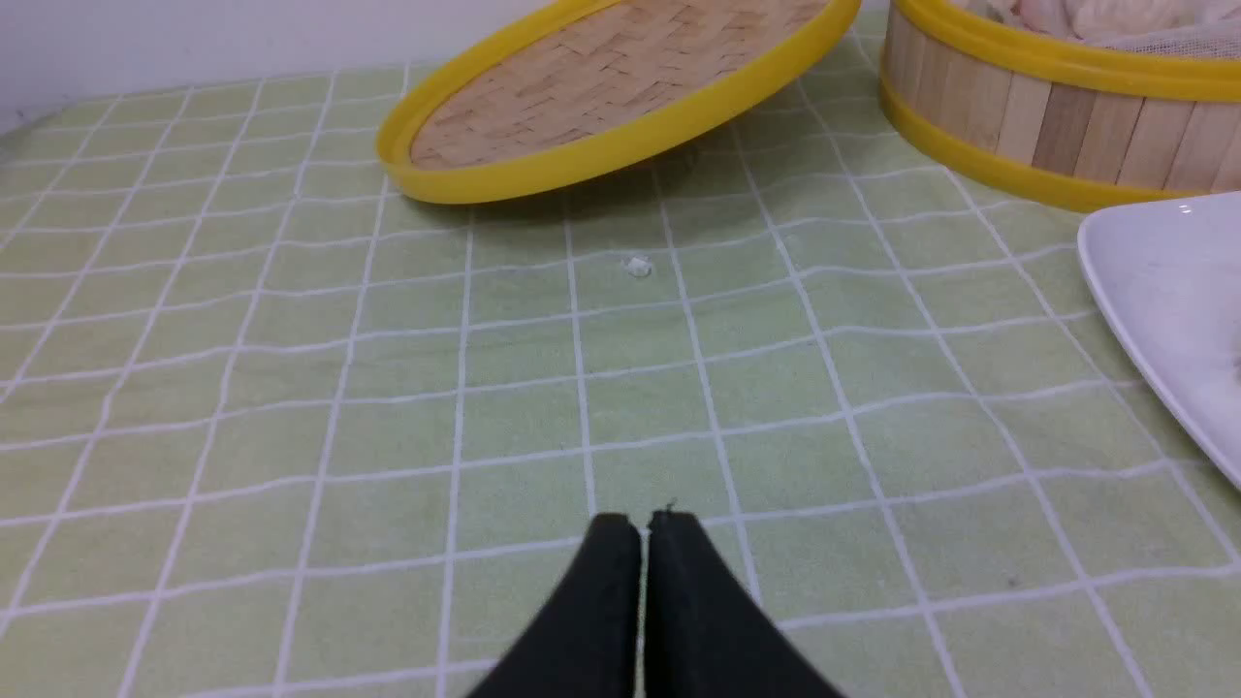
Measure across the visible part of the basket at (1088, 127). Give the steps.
Actual size ~ 7.1 cm
Edges: (1044, 202), (1076, 44)
Size in pixels = sqrt((1076 - 1044)**2 + (202 - 44)**2) = 161 px
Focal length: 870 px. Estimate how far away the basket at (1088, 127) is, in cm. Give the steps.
Depth = focal length * actual size / size in pixels = 870 * 7.1 / 161 = 38.4 cm
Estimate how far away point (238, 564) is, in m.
0.293
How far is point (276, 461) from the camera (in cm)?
32.6
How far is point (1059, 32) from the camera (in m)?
0.469
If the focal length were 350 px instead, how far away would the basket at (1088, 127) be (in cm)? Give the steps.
Depth = focal length * actual size / size in pixels = 350 * 7.1 / 161 = 15.4 cm
